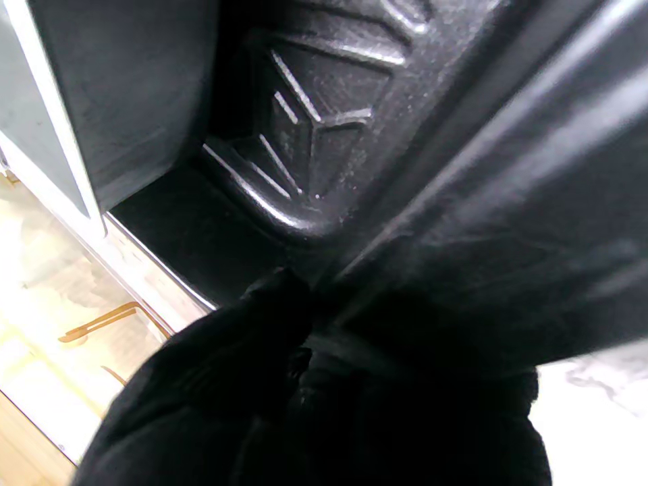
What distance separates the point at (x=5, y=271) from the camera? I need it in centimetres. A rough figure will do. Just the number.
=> 64
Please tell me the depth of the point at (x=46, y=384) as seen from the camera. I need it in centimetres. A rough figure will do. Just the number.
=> 59
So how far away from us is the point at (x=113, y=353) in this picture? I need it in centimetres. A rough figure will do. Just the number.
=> 66
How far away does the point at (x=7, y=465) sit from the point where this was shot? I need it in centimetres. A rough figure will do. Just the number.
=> 52
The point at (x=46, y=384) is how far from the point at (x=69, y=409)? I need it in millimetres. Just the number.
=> 59
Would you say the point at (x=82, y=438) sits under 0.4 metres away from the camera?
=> No
